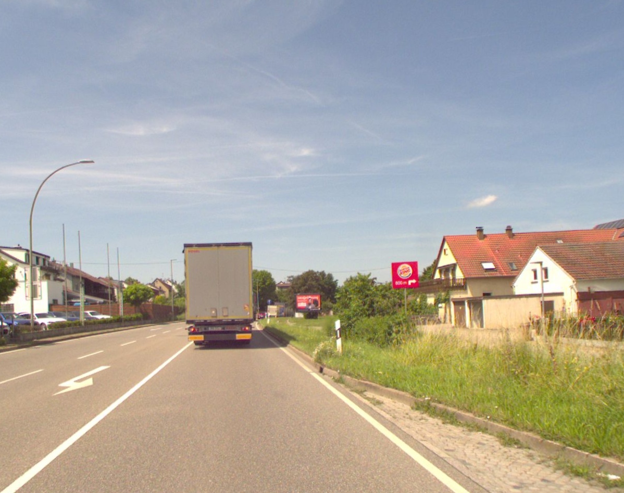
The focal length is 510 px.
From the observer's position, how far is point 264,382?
10208mm

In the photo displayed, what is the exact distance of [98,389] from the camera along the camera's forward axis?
907 cm

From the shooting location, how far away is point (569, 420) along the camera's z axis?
5.87 m

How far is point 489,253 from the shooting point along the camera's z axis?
187ft

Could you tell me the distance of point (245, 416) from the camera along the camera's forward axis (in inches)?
272

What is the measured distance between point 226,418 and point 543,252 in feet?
140

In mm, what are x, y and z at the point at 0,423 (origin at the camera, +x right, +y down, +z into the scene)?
(-4261, 2360, 6054)

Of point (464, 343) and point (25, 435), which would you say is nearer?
point (25, 435)

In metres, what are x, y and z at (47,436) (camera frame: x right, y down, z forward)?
(-3.24, 2.27, 5.49)

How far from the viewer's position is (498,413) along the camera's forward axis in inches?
259

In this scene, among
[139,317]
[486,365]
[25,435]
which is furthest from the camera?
[139,317]

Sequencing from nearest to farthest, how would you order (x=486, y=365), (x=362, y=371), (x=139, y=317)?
(x=486, y=365), (x=362, y=371), (x=139, y=317)

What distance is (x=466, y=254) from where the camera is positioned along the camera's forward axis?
5648 centimetres

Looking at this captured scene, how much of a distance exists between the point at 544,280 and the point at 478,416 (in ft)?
135

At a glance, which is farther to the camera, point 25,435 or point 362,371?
point 362,371

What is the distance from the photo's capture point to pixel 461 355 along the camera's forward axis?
9.64m

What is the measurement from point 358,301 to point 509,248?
112ft

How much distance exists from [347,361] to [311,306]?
6634cm

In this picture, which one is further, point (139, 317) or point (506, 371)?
point (139, 317)

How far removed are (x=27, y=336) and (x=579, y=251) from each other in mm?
40473

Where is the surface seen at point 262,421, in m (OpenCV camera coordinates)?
(-0.70, 2.34, 6.62)

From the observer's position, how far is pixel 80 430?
5.78 meters

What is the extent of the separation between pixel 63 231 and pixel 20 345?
44.6 feet
